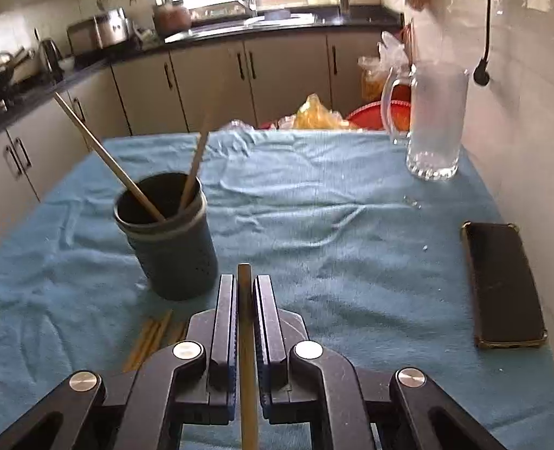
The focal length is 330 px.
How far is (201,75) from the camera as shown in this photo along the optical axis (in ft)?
4.672

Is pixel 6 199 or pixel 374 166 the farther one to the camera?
pixel 6 199

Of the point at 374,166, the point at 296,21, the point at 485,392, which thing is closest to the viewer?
the point at 485,392

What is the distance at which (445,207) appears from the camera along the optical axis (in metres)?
0.383

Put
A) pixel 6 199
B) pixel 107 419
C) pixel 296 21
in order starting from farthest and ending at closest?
pixel 296 21 → pixel 6 199 → pixel 107 419

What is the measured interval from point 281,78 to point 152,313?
132.7cm

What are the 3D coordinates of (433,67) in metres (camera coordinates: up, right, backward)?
(0.201, 0.214, -0.370)

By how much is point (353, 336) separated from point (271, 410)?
222mm

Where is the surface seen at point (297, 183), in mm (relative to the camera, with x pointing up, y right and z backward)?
(56, 29, -450)

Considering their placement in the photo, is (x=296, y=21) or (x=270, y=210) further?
(x=296, y=21)

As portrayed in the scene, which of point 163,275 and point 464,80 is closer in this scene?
point 163,275

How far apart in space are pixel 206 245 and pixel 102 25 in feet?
5.308

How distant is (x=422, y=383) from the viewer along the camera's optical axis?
61mm

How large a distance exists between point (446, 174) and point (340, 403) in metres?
0.445

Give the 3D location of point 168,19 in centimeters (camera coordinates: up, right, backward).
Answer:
(114.9, -58.4, -153.8)

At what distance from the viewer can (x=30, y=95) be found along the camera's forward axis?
1.065m

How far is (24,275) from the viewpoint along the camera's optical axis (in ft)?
1.112

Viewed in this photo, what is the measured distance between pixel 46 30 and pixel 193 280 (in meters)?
2.122

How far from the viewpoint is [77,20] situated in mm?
1652

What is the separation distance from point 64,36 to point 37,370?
221.4 cm

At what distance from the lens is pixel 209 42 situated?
1308mm

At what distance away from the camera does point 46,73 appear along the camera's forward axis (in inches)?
55.43

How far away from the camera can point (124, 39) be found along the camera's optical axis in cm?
142.8
